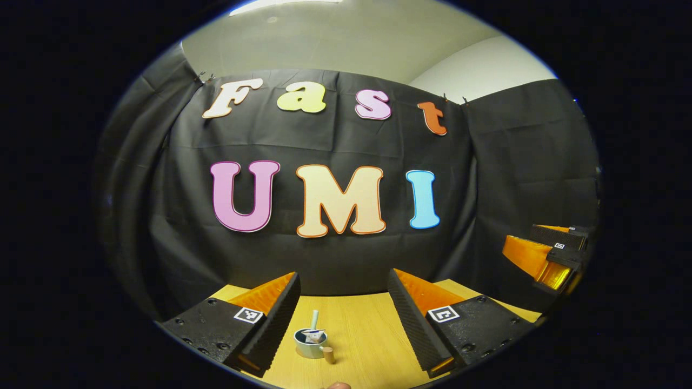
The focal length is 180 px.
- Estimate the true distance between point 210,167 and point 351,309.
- 87.0 cm
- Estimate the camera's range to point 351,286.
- 66.2 cm
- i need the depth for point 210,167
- 55.8 cm
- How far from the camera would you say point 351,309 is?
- 53.6 cm
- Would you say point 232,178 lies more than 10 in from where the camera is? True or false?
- true
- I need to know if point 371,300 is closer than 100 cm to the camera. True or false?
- true
